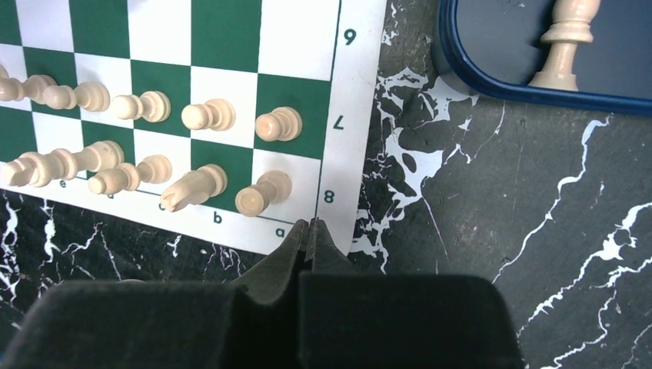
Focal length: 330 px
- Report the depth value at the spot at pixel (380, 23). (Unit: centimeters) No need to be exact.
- Maybe 14 centimeters.
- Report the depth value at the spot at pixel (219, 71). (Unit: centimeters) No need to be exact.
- Maybe 16 centimeters.
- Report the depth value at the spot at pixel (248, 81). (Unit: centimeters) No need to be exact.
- Maybe 16 centimeters.
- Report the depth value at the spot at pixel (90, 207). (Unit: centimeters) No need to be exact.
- Maybe 21 centimeters.
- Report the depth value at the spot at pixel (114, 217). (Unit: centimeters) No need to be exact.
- Maybe 21 centimeters.
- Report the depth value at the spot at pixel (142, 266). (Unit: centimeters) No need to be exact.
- Maybe 21 centimeters.
